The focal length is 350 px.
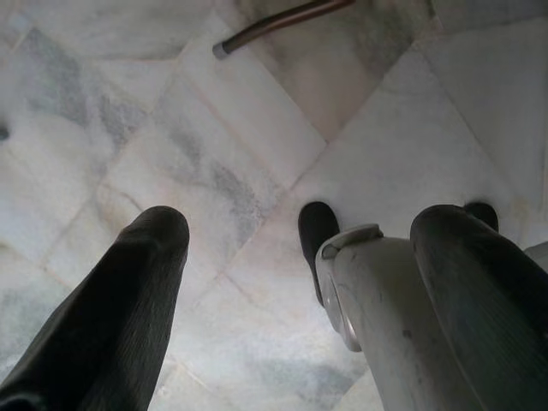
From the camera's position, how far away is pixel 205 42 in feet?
1.958

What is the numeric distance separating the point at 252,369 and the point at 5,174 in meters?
0.563

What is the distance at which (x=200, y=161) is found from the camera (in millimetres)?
608

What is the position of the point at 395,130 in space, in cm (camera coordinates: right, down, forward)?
(19.9, -12.5, 59.4)

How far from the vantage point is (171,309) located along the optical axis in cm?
8.9

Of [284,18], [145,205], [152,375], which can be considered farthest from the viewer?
[145,205]

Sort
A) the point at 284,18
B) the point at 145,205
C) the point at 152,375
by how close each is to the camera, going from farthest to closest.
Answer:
the point at 145,205 > the point at 284,18 > the point at 152,375

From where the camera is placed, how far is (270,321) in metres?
0.621

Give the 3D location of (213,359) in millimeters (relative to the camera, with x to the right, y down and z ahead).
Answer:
(-115, 279, 628)

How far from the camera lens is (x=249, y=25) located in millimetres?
593

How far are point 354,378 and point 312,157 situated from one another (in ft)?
1.312

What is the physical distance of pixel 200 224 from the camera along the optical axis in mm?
615

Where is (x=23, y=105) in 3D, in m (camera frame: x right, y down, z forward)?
(-0.448, -0.173, 0.614)

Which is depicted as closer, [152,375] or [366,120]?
[152,375]

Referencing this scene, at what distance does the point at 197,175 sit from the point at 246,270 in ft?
0.608

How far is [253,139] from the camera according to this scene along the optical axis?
0.603 m

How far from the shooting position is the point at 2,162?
0.622 meters

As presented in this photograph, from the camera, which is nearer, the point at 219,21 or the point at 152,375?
the point at 152,375

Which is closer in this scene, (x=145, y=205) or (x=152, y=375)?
(x=152, y=375)

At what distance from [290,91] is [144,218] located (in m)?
0.544

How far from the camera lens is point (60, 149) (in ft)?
2.023

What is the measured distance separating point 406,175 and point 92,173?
1.792ft

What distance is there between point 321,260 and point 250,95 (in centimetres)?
35.1
